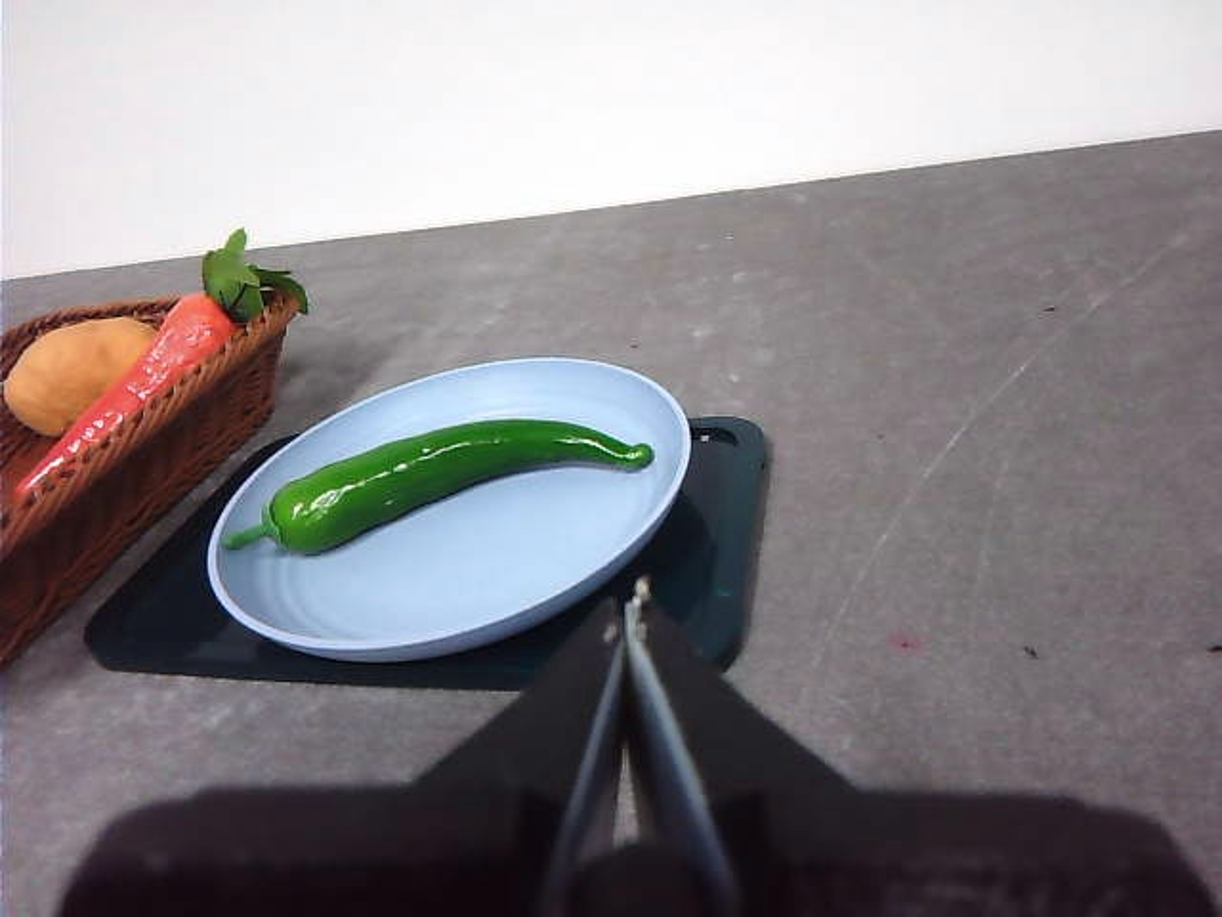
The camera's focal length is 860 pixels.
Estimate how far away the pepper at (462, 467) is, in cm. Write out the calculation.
Physical span ≈ 14.7 cm
Edges: (260, 522), (601, 431)
Apparent span = √((601 - 260)² + (522 - 431)²) = 353 px
Depth = focal length · physical span / apparent span = 860 · 14.7 / 353 = 35.8 cm
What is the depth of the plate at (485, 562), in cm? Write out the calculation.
Physical span ≈ 18.7 cm
Edges: (215, 591), (688, 433)
Apparent span = √((688 - 215)² + (591 - 433)²) = 499 px
Depth = focal length · physical span / apparent span = 860 · 18.7 / 499 = 32.2 cm
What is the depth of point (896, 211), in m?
0.62
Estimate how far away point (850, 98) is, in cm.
68.0
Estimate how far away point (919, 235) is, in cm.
57.3
